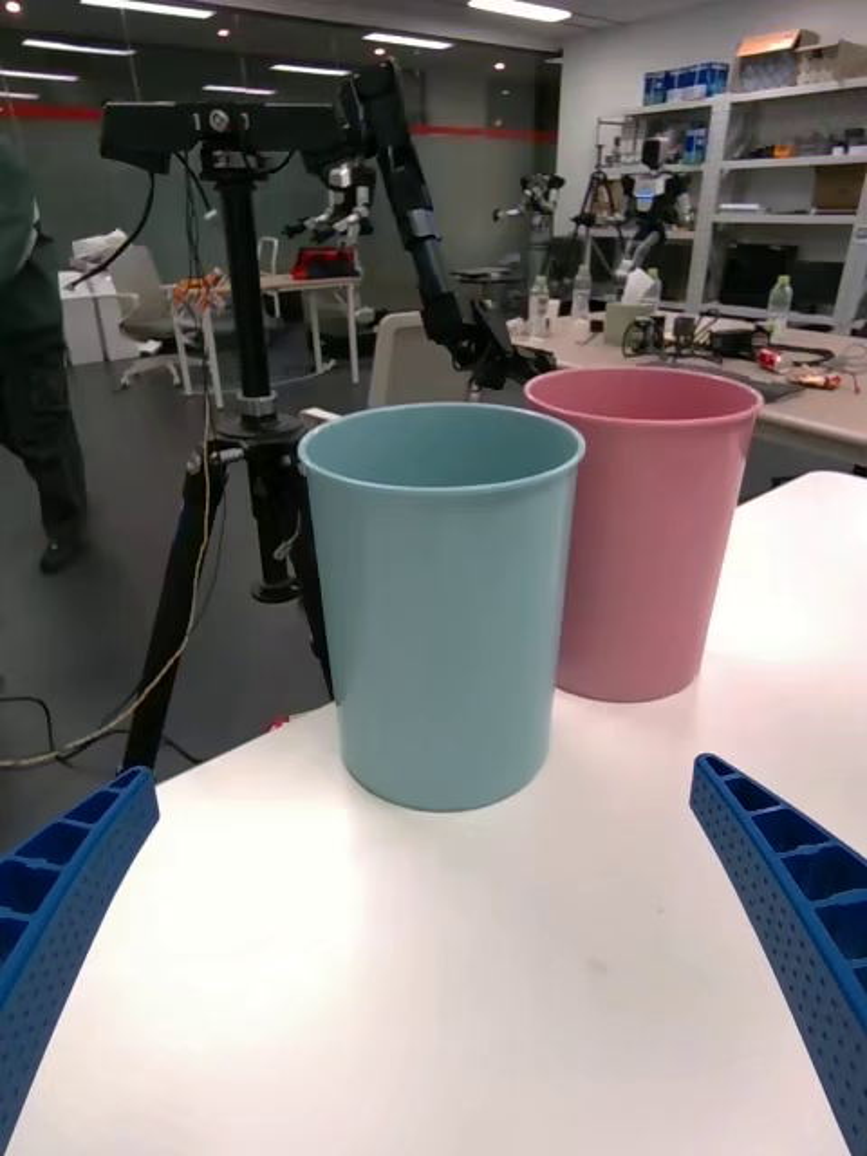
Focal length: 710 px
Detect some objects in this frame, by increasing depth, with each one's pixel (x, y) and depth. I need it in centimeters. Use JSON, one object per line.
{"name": "teal plastic bin", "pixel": [443, 530], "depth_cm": 35.2}
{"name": "pink plastic bin", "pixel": [661, 468], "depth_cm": 44.9}
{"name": "black tripod", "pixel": [266, 441], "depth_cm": 77.1}
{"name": "office chair", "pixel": [407, 367], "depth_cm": 191.9}
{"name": "clear plastic bottle", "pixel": [781, 298], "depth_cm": 226.9}
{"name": "clear plastic bottle", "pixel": [652, 297], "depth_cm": 239.8}
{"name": "clear plastic bottle", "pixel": [539, 298], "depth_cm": 248.3}
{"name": "clear plastic bottle", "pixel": [582, 286], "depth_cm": 278.5}
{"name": "office chair", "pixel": [150, 316], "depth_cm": 519.0}
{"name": "cardboard box", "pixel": [826, 62], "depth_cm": 573.8}
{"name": "cardboard box", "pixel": [768, 62], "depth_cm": 601.8}
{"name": "metal shelving unit", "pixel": [717, 167], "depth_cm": 651.3}
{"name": "black tripod", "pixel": [598, 190], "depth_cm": 657.1}
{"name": "black monitor", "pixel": [752, 271], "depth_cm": 671.0}

